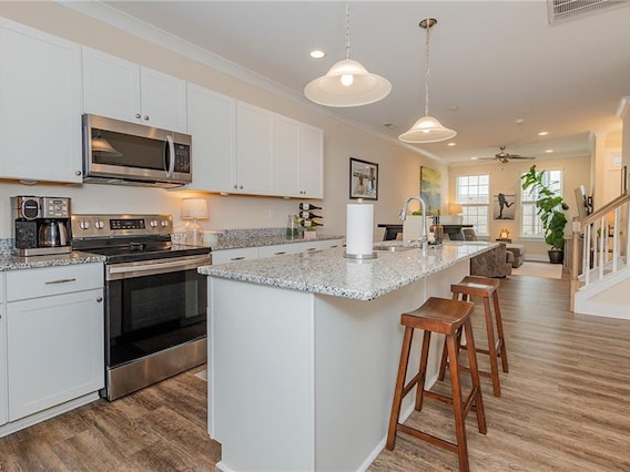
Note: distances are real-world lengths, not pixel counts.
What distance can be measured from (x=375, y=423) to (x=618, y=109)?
579 cm

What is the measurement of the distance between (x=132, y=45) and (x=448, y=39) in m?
2.60

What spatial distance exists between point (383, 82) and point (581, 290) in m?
3.89

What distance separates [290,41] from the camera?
3.10 metres

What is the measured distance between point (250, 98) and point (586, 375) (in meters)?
3.89

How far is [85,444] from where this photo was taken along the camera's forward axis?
185cm

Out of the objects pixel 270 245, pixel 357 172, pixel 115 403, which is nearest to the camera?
pixel 115 403

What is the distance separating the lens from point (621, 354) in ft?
10.3

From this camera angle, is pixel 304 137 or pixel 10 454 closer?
pixel 10 454

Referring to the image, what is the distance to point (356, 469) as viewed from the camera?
1.65 meters

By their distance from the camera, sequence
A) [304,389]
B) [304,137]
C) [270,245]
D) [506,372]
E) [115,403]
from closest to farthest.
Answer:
[304,389] < [115,403] < [506,372] < [270,245] < [304,137]

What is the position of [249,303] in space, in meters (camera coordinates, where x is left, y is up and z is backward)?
(0.29, -0.29, -1.58)

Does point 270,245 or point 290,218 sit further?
point 290,218

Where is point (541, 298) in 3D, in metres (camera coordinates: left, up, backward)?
(-3.13, -0.87, -5.07)

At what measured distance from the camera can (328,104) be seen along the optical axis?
2.30m

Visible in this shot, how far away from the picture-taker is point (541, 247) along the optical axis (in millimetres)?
9408

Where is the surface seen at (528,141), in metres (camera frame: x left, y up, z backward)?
(-4.18, 1.86, -7.19)

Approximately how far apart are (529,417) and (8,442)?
2871 mm

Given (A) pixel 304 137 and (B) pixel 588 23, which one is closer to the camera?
(B) pixel 588 23

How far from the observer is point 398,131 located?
6.27m

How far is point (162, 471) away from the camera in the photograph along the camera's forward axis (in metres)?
1.67

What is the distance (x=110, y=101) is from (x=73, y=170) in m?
0.56

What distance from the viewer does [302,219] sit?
182 inches
